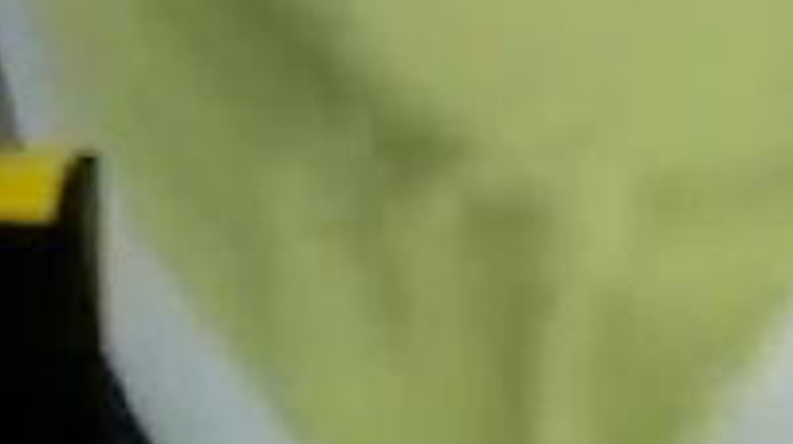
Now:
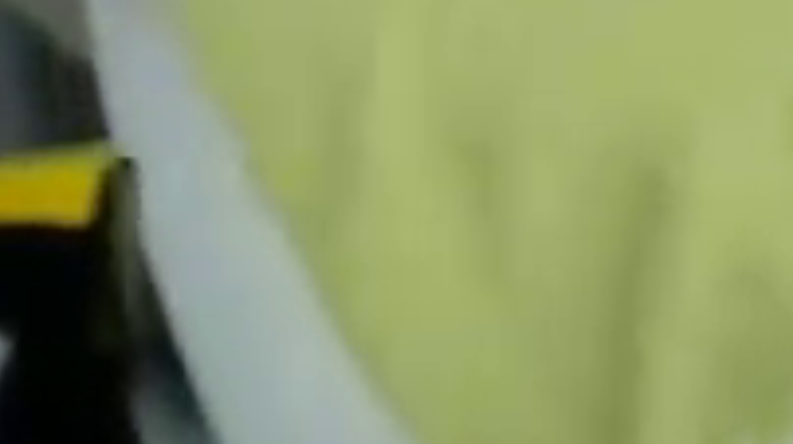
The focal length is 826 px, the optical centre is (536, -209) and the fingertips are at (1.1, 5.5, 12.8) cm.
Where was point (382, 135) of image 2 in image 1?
[292, 252]
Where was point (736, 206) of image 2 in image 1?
[604, 276]
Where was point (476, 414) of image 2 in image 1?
out of view
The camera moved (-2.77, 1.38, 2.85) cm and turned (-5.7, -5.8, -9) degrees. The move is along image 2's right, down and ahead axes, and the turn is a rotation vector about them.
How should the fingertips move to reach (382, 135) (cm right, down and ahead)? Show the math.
Same point in image 1: (292, 252)
Lens distortion: too large to triangulate
Depth by eye: about 18.9 cm
Right of the camera: about -3.8 cm
Down from the camera: about 8.5 cm
From the fingertips = (right, down, depth) - fingertips = (-3.8, 8.5, 18.9) - (1.1, 5.5, 12.8) = (-4.9, 3.0, 6.1) cm
Between the fingers? no
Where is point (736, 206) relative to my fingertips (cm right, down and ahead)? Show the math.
Same point in image 1: (604, 276)
Lens distortion: too large to triangulate
Depth by eye: about 16.3 cm
Right of the camera: about 4.4 cm
Down from the camera: about 9.2 cm
From the fingertips = (right, down, depth) - fingertips = (4.4, 9.2, 16.3) - (1.1, 5.5, 12.8) = (3.3, 3.7, 3.5) cm
Between the fingers? no
